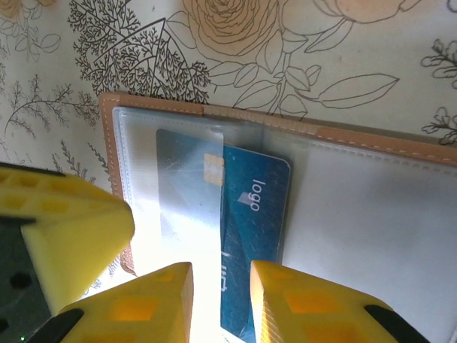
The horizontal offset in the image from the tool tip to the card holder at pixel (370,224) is 4.5 cm to the right.
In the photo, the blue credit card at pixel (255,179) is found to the right of the gripper.
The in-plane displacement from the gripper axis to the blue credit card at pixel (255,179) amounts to 1.2 cm to the right and 2.3 cm up.
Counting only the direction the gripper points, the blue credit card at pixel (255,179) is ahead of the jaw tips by 2.1 cm.
